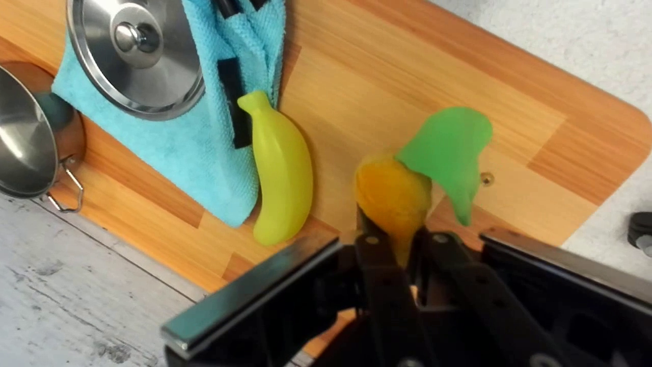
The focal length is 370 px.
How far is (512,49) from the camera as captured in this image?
0.174m

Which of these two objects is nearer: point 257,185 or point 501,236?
point 501,236

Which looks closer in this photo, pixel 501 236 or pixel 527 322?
pixel 527 322

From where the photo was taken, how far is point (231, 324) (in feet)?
0.277

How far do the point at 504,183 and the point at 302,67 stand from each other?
0.409 ft

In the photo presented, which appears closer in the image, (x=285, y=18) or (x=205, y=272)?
(x=285, y=18)

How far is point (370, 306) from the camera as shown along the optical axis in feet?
0.282

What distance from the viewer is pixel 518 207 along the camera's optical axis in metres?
0.199

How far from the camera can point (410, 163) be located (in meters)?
0.141

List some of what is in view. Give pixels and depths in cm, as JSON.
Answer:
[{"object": "yellow banana", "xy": [282, 173], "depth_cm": 20.7}, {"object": "carrot toy", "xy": [391, 191], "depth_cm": 13.9}, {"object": "pot lid", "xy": [134, 56], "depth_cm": 22.3}, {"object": "teal cloth", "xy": [153, 145], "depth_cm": 23.9}, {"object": "steel pot", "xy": [30, 132], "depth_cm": 27.2}]

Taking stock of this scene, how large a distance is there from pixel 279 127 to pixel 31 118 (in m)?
0.199

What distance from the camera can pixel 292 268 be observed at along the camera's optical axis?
0.106 m

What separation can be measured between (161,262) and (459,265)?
249mm

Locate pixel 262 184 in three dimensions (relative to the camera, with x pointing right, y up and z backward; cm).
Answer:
(-3.7, 0.0, -21.3)

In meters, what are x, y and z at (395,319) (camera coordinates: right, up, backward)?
(0.015, -0.029, -0.081)

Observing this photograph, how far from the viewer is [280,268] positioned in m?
0.107

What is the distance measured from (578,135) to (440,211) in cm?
7.4

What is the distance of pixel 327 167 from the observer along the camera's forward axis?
0.733 feet
